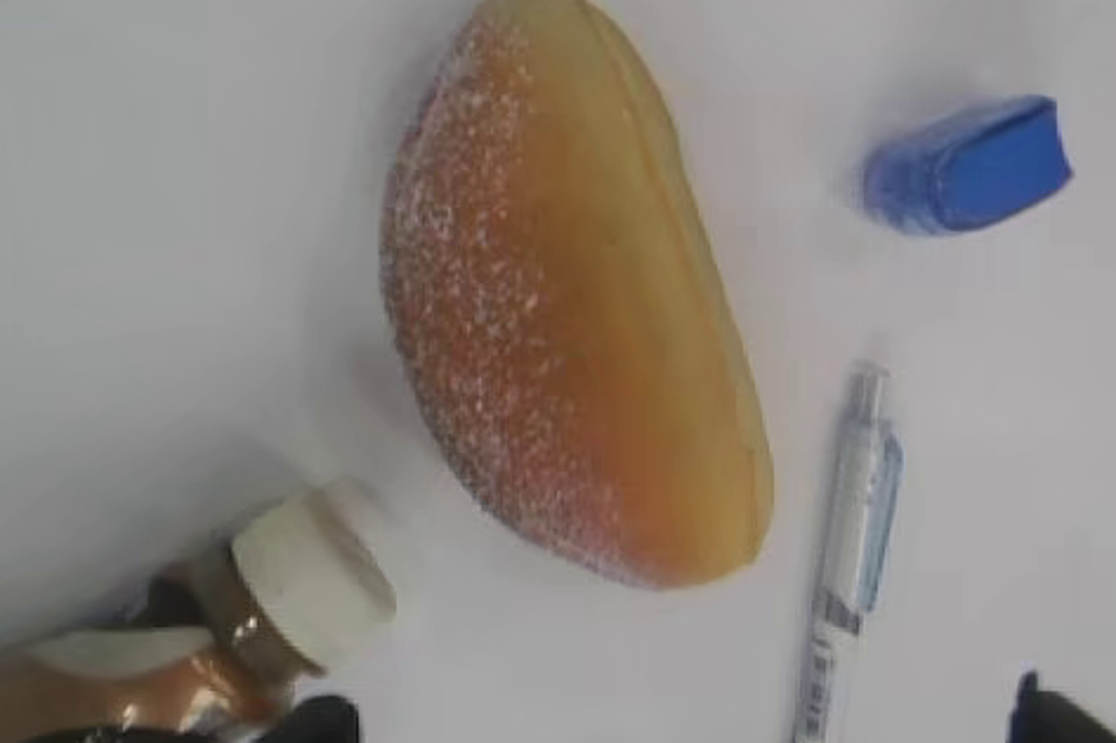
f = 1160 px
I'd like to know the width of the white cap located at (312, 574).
~2.2 cm
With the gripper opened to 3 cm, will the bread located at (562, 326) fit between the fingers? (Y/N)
N
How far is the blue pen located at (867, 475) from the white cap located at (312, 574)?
~12.6 cm
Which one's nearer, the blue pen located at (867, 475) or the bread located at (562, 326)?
The bread
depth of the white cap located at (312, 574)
~22.0 cm
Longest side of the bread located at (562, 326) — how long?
~10.6 cm
